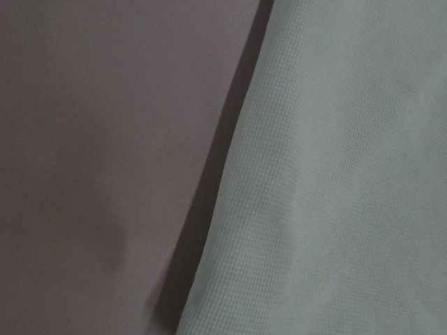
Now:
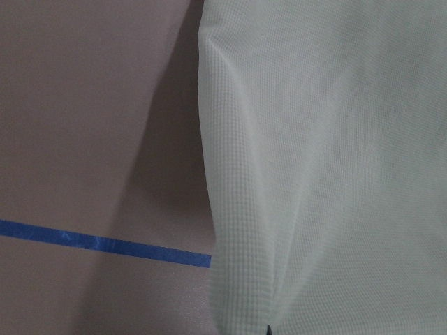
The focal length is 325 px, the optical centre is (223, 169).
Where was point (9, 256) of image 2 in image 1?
out of view
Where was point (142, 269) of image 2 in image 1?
out of view
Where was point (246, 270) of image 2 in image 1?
out of view
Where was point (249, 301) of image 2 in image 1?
out of view
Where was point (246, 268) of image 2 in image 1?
out of view
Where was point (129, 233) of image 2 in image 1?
out of view
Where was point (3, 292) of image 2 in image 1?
out of view
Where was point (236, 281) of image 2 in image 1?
out of view
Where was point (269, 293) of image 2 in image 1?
out of view
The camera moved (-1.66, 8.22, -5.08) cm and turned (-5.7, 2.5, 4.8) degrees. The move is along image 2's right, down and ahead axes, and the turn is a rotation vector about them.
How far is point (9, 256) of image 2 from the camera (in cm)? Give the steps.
Match in image 1: out of view, so can't triangulate
Depth ≈ 20.3 cm
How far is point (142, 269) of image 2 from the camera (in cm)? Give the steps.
Match in image 1: out of view, so can't triangulate
Depth ≈ 22.9 cm
